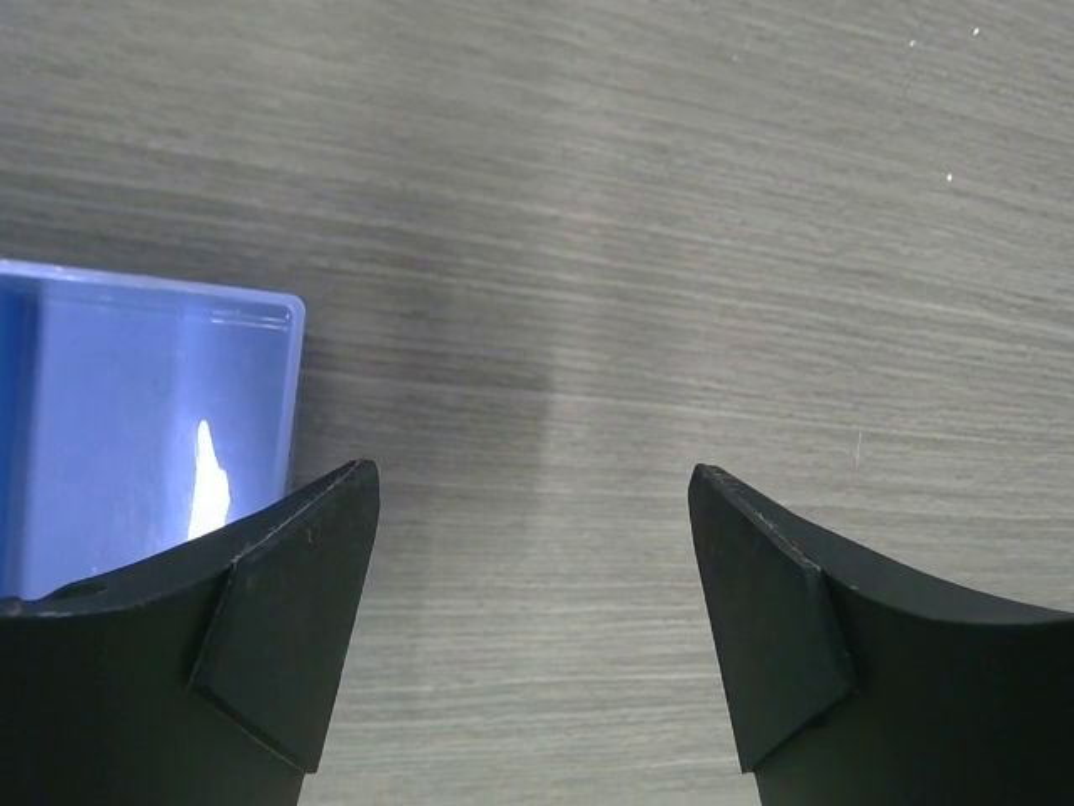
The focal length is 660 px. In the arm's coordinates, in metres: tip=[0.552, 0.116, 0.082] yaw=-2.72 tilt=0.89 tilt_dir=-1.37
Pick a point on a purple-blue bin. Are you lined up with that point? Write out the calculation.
Purple-blue bin: pixel (146, 387)
Where the gripper would land if it went straight down: (481, 456)
Error right in the image ~ -0.094 m
Error up in the image ~ 0.022 m
Image right, in the arm's axes = (cos(yaw), sin(yaw)) = (cos(-2.72), sin(-2.72)) = (-0.912, -0.409)
Image up, in the arm's axes = (-sin(yaw), cos(yaw)) = (0.409, -0.912)
Move = error right * image right + error up * image up = -0.094 * (-0.912, -0.409) + 0.022 * (0.409, -0.912) = (0.095, 0.018) m
Goal = tip + move = (0.552, 0.116) + (0.095, 0.018) = (0.647, 0.134) m
Distance to move = sqrt(0.095**2 + 0.018**2) = 0.097 m
Lined up (within 0.02 m)? 0.097 >= 0.02, so no
